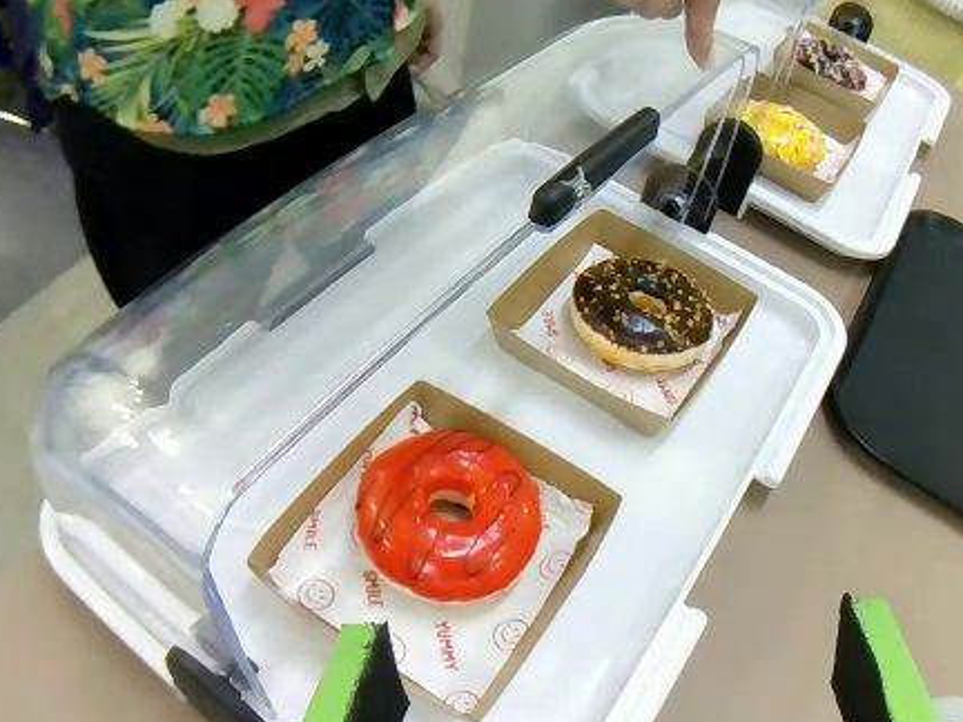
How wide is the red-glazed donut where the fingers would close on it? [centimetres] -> 9.1 centimetres.
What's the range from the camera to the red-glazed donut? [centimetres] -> 37.3 centimetres.
